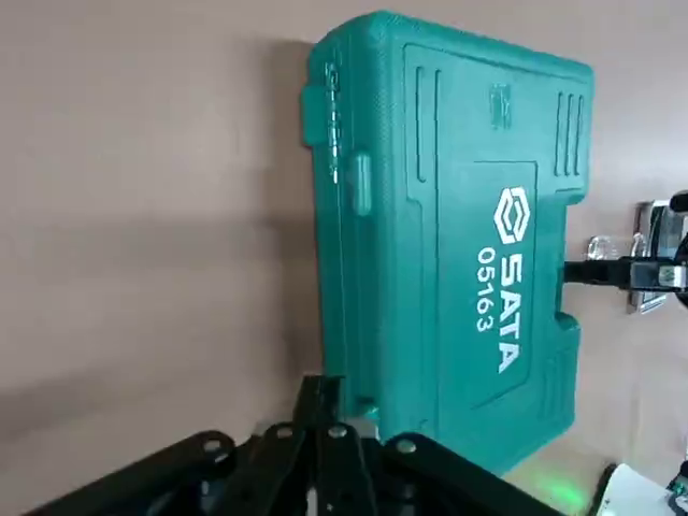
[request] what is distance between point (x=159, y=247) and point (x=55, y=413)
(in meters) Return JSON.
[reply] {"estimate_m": 0.098}
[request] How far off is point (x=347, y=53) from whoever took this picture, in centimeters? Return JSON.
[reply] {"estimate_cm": 23.3}
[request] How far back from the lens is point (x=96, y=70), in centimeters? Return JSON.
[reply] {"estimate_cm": 20.3}
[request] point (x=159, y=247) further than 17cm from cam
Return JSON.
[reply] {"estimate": true}
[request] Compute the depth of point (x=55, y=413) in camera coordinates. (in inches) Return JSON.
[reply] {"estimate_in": 8.2}
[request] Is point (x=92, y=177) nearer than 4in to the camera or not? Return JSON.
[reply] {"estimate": false}
